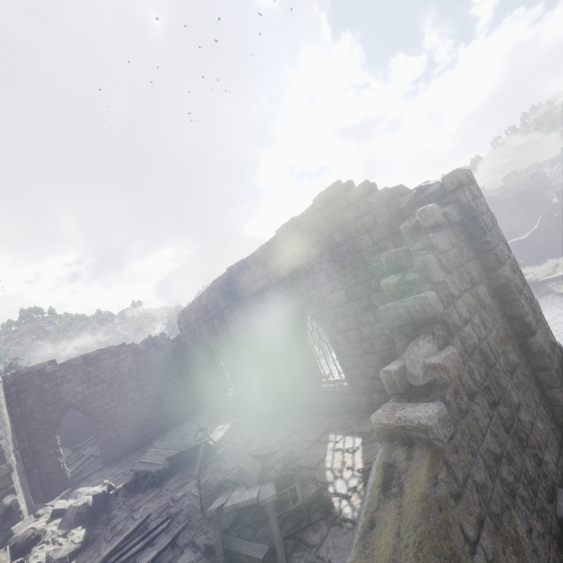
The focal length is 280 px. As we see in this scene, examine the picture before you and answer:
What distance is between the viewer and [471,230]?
19.2 ft

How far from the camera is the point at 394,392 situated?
3.94 meters

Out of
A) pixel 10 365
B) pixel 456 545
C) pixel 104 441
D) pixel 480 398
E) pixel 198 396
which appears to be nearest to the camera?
pixel 456 545

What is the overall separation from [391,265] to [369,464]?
504cm

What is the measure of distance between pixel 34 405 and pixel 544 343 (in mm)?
21794

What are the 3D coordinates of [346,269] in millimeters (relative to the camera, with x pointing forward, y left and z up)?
(8555, -1965, 361)

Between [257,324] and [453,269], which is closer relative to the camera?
[453,269]

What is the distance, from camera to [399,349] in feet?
14.4

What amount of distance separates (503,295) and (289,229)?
6.21 meters

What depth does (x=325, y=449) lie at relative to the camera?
824cm

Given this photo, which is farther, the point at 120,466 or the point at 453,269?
the point at 120,466

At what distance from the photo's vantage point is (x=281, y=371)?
12.1 m

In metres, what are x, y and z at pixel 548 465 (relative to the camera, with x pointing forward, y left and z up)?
(4.61, -4.37, -3.02)

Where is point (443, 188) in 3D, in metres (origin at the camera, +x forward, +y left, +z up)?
(6.02, -3.47, 1.99)

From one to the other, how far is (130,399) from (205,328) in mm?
7386

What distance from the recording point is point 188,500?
8.71m

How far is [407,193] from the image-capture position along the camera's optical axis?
7086mm

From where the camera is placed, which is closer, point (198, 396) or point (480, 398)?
point (480, 398)

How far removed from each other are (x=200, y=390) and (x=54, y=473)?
824cm

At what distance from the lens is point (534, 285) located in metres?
27.7

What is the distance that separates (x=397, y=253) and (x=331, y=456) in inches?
239

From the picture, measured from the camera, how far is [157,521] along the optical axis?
319 inches

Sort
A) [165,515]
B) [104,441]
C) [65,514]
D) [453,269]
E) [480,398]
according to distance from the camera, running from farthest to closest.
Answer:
[104,441]
[65,514]
[165,515]
[453,269]
[480,398]
